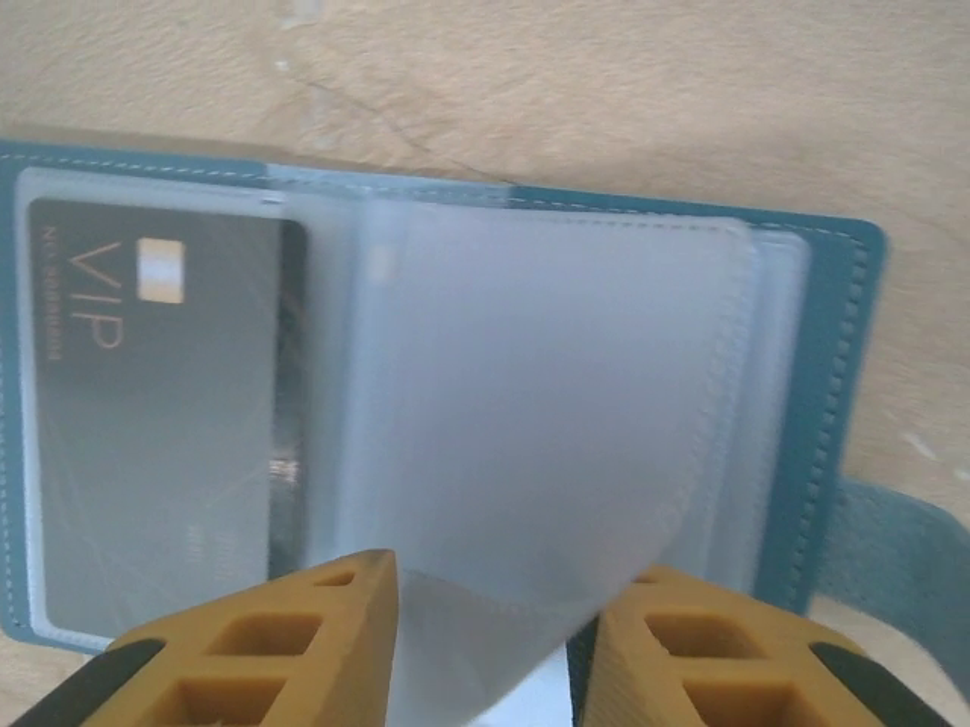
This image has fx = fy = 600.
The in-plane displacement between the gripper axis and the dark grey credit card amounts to 0.058 m left and 0.020 m up.
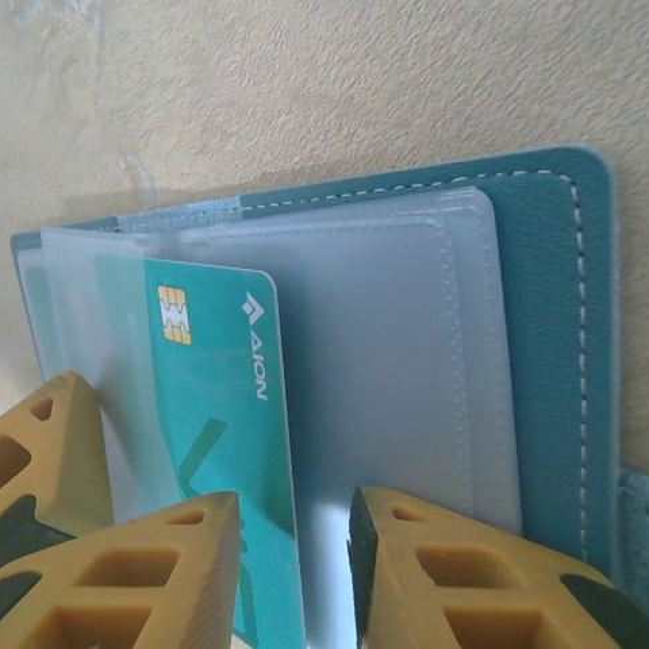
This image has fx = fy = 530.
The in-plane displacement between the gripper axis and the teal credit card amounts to 0.016 m left and 0.030 m up.
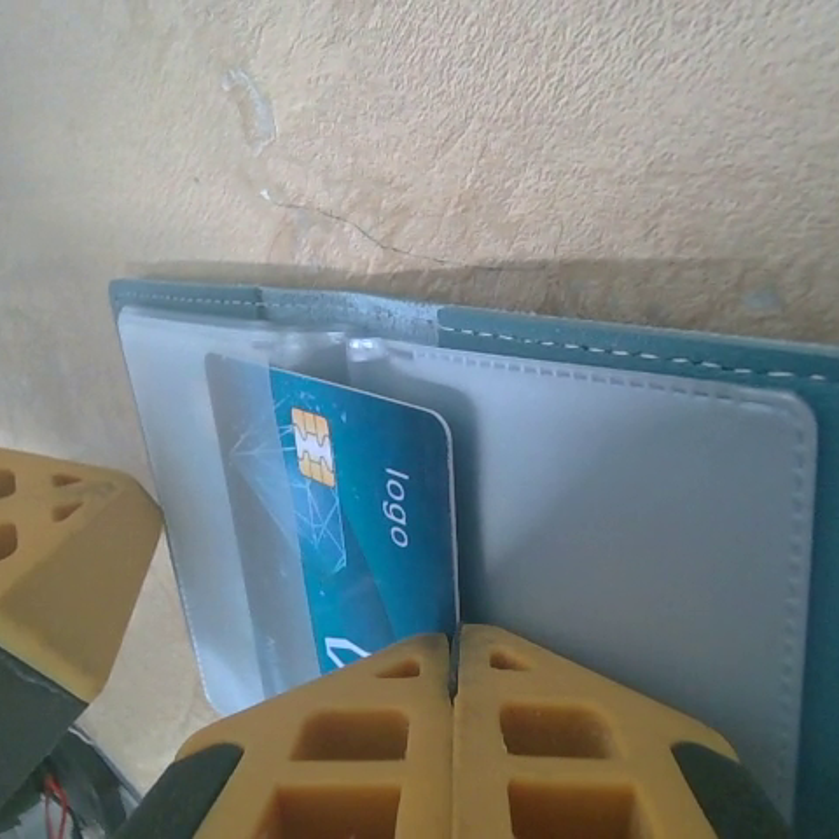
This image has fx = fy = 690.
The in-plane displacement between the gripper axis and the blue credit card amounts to 0.012 m left and 0.023 m up.
